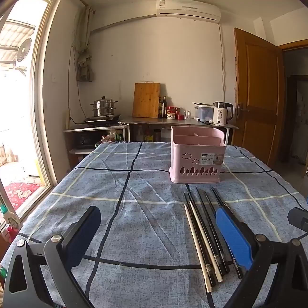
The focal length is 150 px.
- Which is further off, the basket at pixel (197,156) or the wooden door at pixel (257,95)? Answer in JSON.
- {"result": "wooden door"}
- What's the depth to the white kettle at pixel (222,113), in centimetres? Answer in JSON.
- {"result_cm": 128.6}
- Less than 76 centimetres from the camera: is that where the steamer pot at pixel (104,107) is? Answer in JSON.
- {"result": false}
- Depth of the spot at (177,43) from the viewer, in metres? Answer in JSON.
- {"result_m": 1.451}
